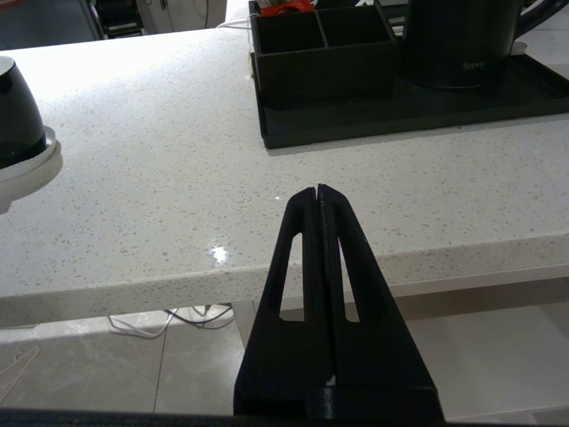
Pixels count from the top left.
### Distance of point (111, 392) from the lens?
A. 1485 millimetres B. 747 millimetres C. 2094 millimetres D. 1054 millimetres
D. 1054 millimetres

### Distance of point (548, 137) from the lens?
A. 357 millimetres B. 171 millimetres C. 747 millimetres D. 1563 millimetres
A. 357 millimetres

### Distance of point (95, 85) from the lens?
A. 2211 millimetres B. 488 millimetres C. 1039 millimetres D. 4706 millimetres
B. 488 millimetres

